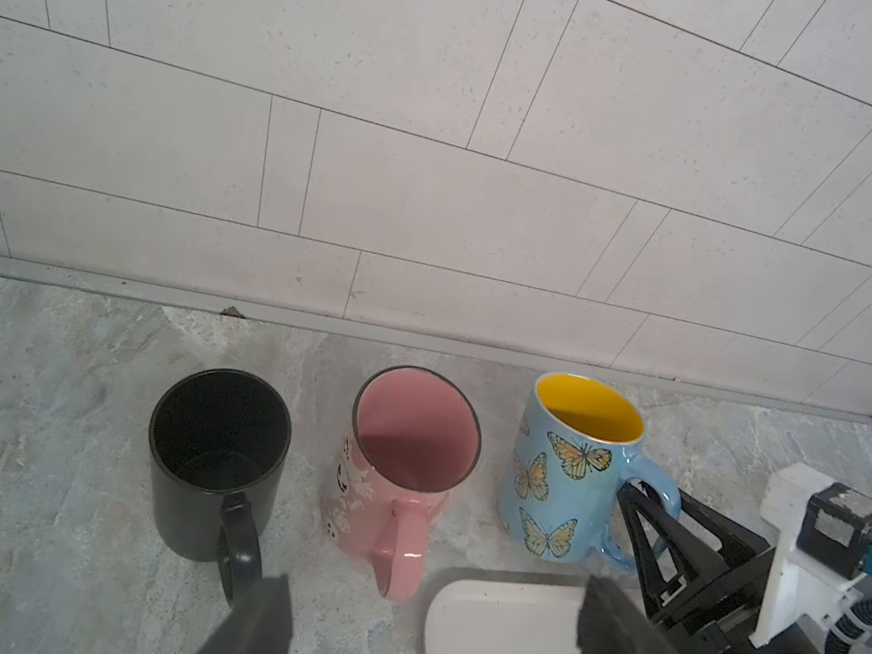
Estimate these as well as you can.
[request] To centre the black mug by trimming the frame, which side should I trim, left or right?
[reply] right
[request] As seen from the camera, a string stretched from the gripper to the handle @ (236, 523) would run in which direction, left or right?
[reply] left
[request] To slide the black mug toward the centre of the photo, which side of it should I push, left or right?
[reply] left
